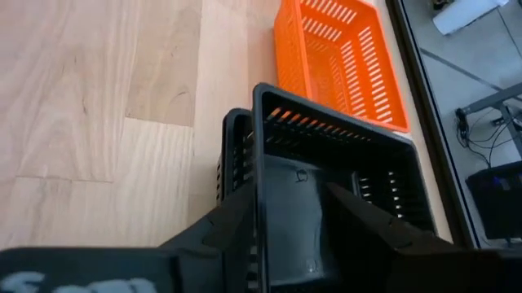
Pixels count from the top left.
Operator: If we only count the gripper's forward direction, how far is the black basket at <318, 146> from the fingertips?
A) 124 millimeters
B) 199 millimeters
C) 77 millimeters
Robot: C) 77 millimeters
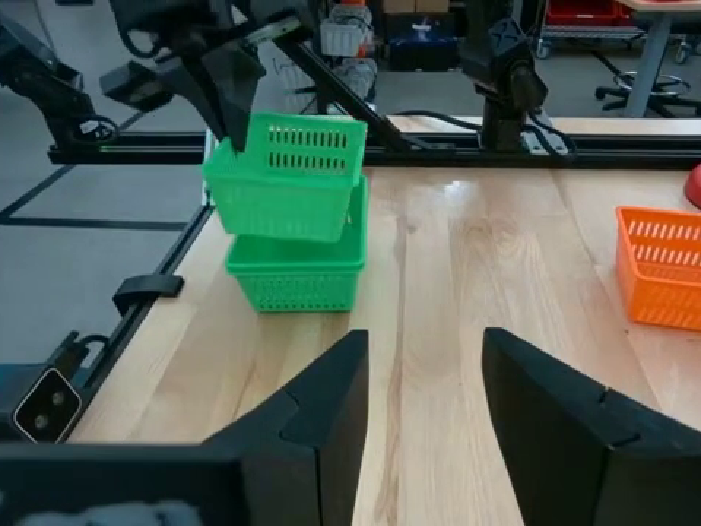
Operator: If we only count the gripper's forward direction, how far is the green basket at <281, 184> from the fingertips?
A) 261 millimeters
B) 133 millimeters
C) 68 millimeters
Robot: A) 261 millimeters
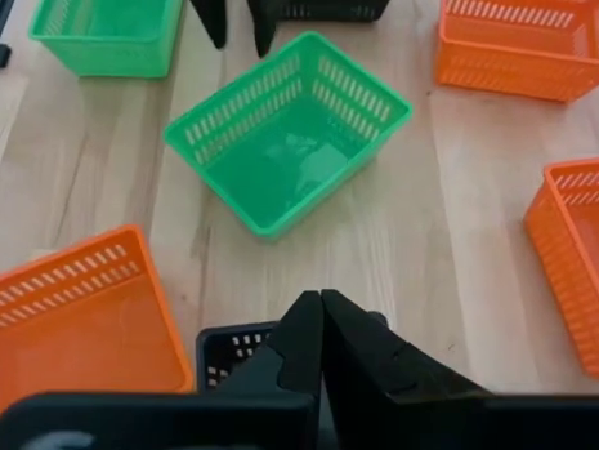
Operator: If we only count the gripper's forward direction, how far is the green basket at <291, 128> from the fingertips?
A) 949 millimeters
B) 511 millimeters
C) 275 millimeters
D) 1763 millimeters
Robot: C) 275 millimeters
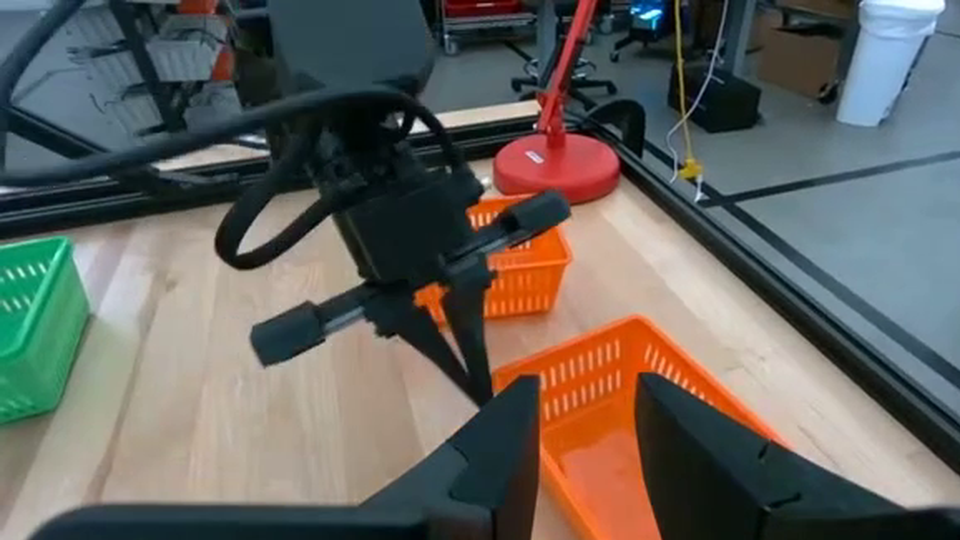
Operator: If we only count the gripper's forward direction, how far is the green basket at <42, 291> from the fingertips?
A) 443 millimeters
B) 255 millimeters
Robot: B) 255 millimeters
